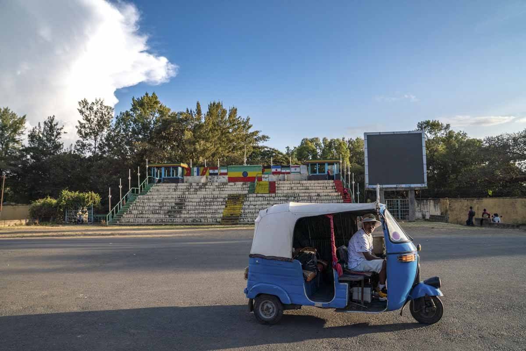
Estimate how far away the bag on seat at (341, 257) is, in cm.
560.2
